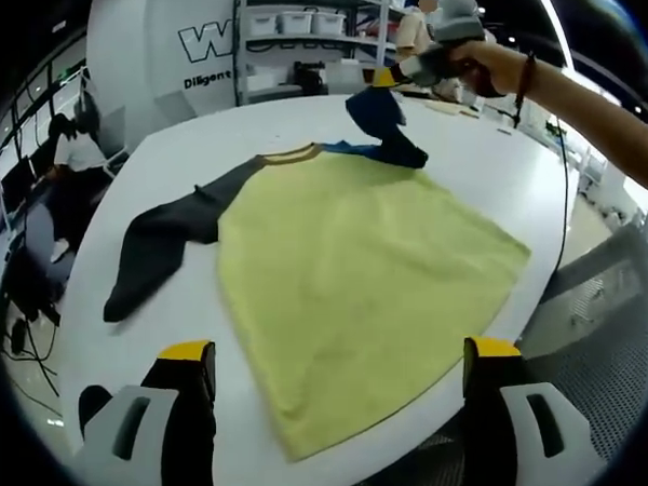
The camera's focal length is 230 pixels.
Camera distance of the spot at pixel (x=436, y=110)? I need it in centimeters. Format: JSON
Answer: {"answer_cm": 97.2}
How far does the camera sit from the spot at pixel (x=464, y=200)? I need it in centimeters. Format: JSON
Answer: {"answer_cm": 32.6}
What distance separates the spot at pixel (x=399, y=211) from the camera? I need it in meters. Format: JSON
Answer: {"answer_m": 0.296}
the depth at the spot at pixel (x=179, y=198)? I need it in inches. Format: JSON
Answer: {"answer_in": 12.9}
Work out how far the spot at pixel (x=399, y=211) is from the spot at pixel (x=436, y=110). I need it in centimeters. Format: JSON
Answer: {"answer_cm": 107.4}
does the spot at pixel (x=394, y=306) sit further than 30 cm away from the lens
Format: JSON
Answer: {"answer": false}
